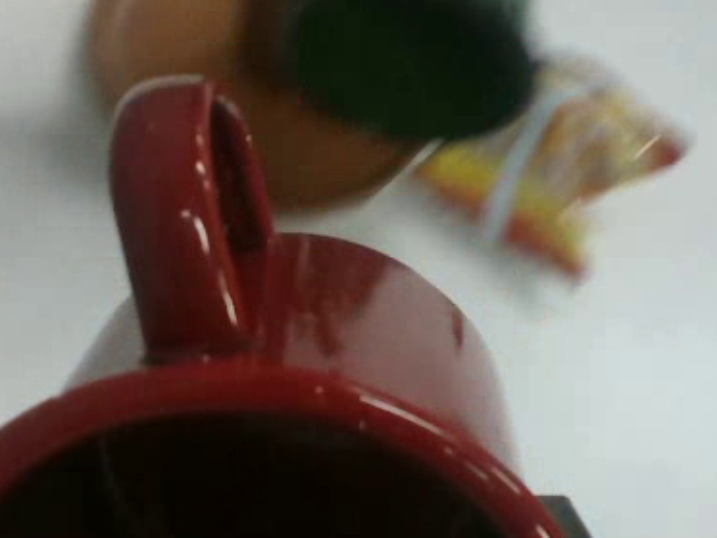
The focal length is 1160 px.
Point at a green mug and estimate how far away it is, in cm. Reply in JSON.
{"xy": [402, 33], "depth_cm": 38.6}
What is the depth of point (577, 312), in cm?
47.3
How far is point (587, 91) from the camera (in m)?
0.455
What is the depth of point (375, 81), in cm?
41.0
